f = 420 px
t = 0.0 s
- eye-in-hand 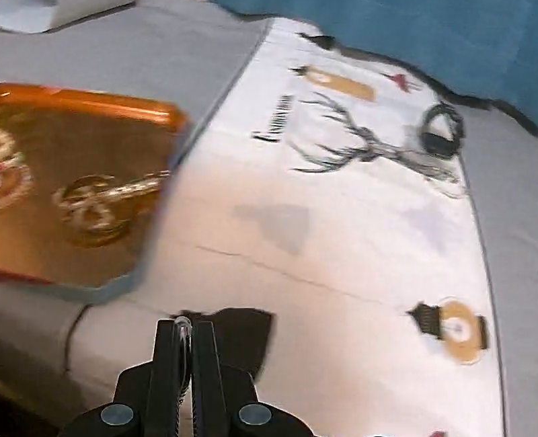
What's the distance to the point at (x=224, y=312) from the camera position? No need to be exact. 11 inches
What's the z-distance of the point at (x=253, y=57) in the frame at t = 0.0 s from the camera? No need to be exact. 23 inches
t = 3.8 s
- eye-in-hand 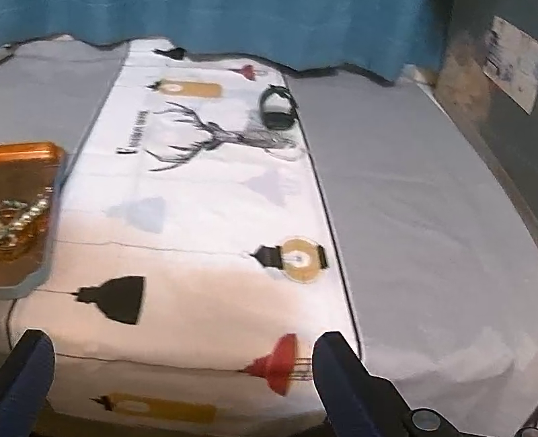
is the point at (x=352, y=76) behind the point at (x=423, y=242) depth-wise Yes
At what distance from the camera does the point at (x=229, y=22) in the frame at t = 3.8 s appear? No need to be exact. 29 inches
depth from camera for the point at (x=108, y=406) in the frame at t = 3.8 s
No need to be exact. 15 inches
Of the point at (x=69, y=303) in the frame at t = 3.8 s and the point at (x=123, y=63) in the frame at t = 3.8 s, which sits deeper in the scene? The point at (x=123, y=63) in the frame at t = 3.8 s
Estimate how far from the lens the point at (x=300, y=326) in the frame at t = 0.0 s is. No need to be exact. 11 inches
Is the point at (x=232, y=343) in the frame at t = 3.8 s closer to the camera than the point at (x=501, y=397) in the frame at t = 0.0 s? No
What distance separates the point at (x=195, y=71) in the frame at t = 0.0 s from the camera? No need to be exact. 21 inches
